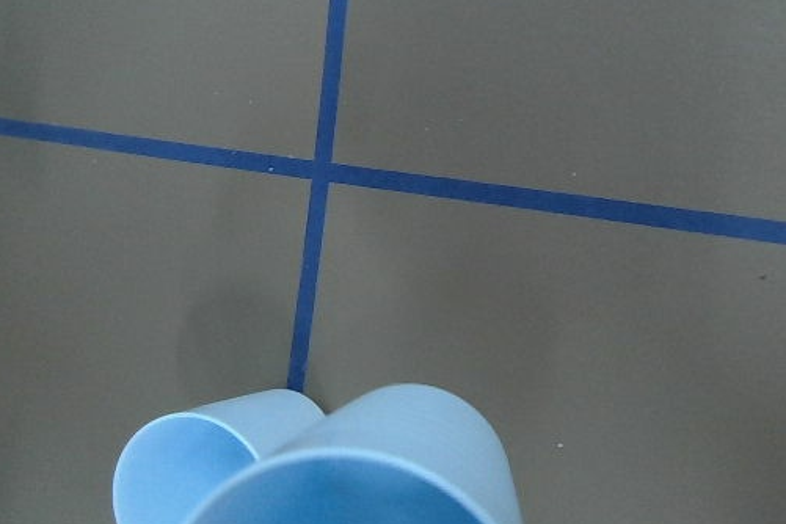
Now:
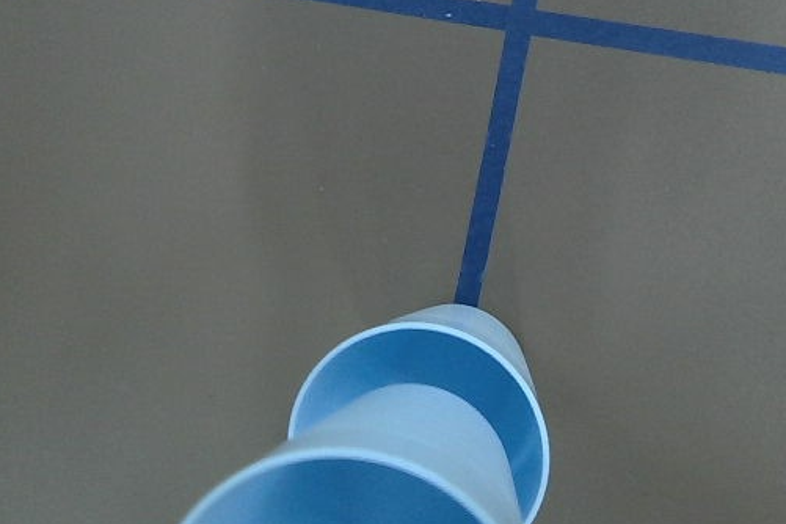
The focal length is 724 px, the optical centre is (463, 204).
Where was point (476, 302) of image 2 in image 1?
[301, 385]
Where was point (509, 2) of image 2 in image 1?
[312, 158]
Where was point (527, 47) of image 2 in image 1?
[327, 191]
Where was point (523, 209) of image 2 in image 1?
[330, 313]
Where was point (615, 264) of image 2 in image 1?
[398, 354]
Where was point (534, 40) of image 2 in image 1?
[331, 185]
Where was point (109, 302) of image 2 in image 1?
[52, 389]
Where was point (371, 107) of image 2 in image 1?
[222, 239]
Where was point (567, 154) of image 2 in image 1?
[359, 271]
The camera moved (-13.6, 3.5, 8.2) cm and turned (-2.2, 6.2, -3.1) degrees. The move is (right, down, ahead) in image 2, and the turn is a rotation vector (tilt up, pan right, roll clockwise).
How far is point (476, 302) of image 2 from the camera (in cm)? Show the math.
Same point in image 1: (301, 385)
Lens distortion: small
Without the rotation = (301, 385) rotated by (2.2, -6.2, 3.1) degrees = (209, 350)
Disparity in x = 209 - 476 = -267 px
Pixels from centre = 209 - 463 = -254 px
Depth = (focal length · move right - pixels from centre · move ahead) / disparity = (724 · (-13.6) - (-254) · 8.2) / (-267) = (-9846.4 - (-2082.8)) / (-267) = -7763.6 / (-267) = 29.1 cm
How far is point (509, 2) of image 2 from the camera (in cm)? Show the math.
Same point in image 1: (312, 158)
Lens distortion: small
Without the rotation = (312, 158) rotated by (2.2, -6.2, 3.1) degrees = (231, 118)
Disparity in x = 231 - 509 = -278 px
Pixels from centre = 231 - 463 = -232 px
Depth = (focal length · move right - pixels from centre · move ahead) / disparity = (724 · (-13.6) - (-232) · 8.2) / (-278) = (-9846.4 - (-1902.4)) / (-278) = -7944 / (-278) = 28.6 cm
